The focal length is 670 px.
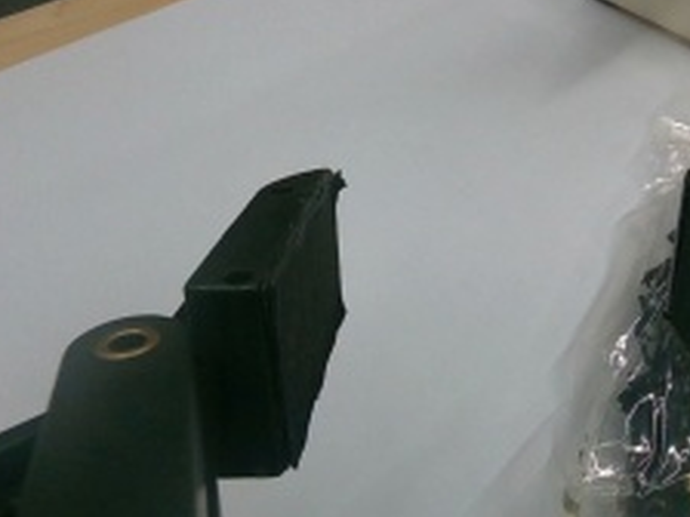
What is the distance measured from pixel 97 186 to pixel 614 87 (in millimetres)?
267

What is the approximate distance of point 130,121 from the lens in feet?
1.127

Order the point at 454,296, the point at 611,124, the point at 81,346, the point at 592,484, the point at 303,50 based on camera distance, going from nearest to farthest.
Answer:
the point at 81,346
the point at 592,484
the point at 454,296
the point at 611,124
the point at 303,50

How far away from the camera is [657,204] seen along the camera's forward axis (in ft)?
0.967

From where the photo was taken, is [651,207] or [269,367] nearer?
[269,367]

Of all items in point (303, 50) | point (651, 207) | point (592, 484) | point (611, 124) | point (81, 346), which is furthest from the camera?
point (303, 50)

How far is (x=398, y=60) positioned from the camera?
0.372 meters

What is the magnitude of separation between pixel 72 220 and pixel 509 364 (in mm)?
192

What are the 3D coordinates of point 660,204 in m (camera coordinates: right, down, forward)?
(0.147, -0.025, 0.293)

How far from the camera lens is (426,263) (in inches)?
11.13

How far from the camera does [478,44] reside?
38.1 cm

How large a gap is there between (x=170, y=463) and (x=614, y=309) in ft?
0.768

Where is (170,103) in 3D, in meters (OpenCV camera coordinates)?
(-0.084, -0.078, 0.352)

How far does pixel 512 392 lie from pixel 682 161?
164 millimetres

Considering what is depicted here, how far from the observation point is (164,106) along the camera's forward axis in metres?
0.351

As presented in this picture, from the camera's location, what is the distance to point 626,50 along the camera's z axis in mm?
375

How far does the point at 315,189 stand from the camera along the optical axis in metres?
0.105

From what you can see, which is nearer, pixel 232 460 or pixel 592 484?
pixel 232 460

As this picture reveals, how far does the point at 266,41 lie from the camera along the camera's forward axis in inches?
15.11

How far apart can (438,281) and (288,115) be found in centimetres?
12.5

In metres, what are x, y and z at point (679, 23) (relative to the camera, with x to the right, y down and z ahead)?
(0.199, -0.142, 0.370)

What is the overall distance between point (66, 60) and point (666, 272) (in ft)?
1.038

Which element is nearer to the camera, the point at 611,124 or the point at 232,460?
the point at 232,460
